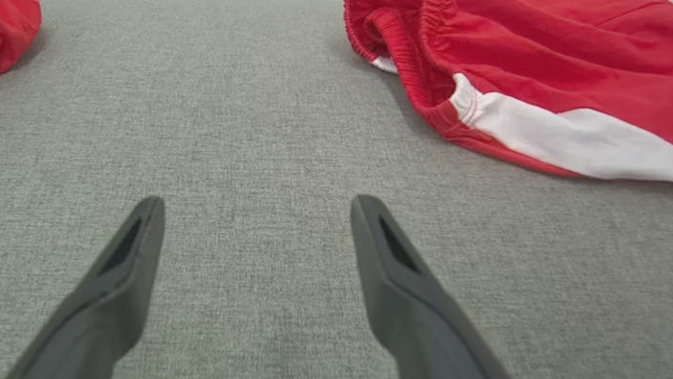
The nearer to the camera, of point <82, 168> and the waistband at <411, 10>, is point <82, 168>.
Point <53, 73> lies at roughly 25.4 centimetres from the camera.
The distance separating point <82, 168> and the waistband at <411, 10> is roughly 20.4 centimetres.
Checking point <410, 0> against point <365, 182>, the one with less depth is point <365, 182>.
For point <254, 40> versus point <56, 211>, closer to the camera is point <56, 211>.
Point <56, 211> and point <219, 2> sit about 25.9 centimetres from each other.
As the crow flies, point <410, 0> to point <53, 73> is 21.4 centimetres.
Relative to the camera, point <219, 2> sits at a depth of 37.9 centimetres.
